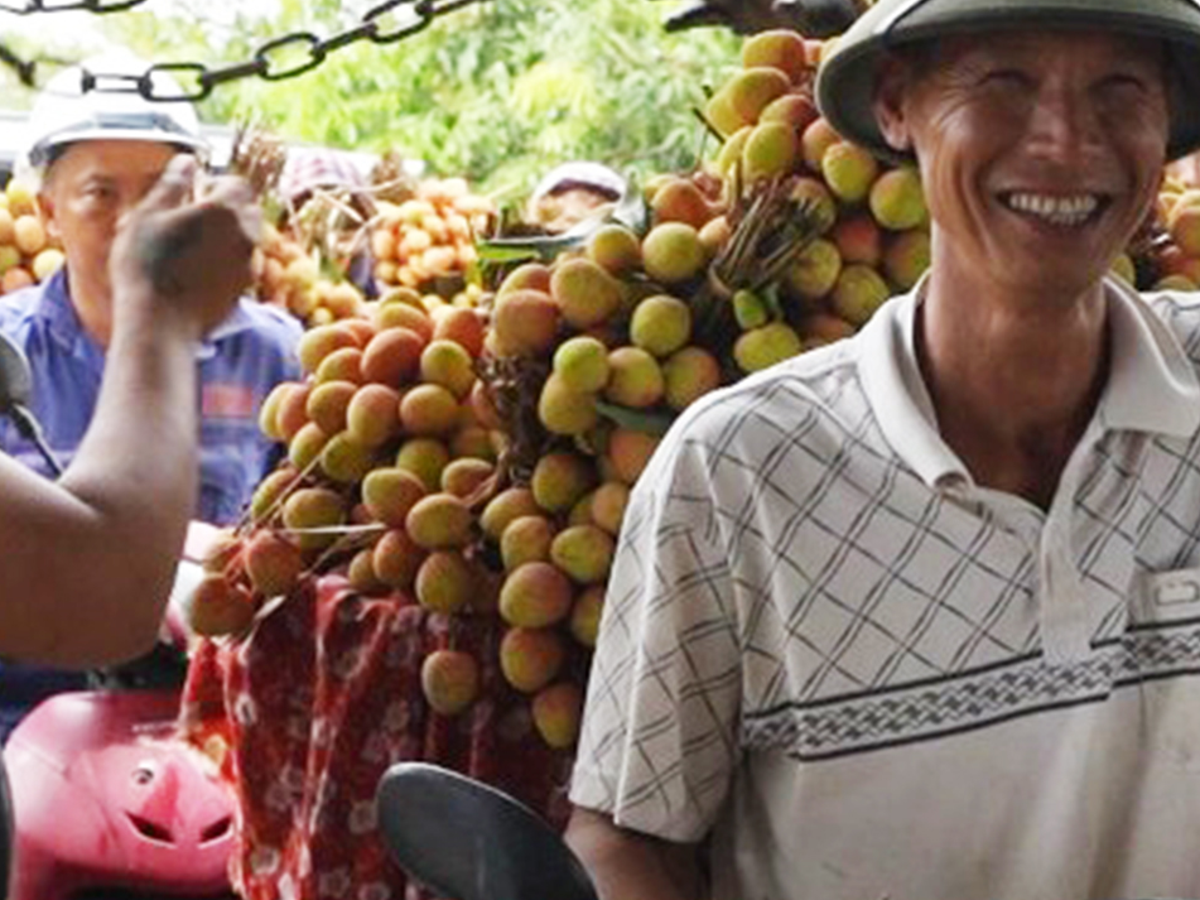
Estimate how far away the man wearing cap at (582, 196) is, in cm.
669.5
